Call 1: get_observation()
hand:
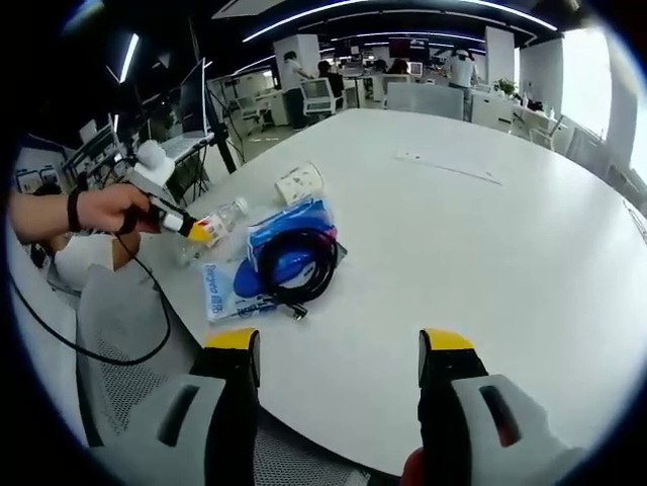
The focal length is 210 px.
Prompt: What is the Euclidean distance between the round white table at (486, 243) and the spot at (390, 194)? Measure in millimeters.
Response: 203 mm

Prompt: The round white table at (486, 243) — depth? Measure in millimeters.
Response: 278 mm

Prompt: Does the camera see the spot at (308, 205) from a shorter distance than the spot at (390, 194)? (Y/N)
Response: Y

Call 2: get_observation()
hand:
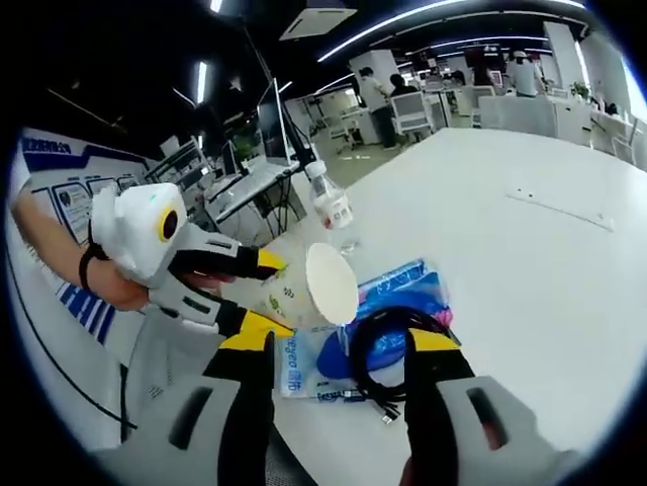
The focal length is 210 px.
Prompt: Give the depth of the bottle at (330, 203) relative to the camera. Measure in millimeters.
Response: 340 mm

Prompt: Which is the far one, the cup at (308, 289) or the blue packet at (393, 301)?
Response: the blue packet

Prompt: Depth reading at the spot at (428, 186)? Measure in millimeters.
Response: 494 mm

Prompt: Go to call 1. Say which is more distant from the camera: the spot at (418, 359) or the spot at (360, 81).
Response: the spot at (360, 81)

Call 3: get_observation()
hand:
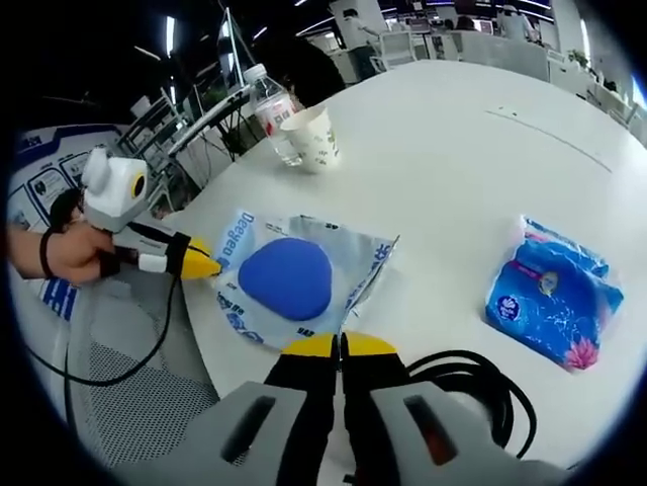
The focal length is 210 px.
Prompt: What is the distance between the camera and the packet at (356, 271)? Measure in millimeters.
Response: 171 mm

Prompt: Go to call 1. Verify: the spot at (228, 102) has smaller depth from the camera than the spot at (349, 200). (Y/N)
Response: N

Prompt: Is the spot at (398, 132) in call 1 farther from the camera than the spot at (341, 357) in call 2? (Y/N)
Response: Y

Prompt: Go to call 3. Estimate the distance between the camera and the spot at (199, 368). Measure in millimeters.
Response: 172 mm

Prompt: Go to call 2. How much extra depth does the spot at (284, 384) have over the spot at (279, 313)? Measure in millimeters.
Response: 48 mm

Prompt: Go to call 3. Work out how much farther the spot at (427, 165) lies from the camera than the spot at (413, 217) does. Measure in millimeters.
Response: 37 mm

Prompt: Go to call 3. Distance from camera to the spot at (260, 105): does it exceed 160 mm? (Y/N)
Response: Y

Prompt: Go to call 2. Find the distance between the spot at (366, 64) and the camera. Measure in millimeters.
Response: 3540 mm

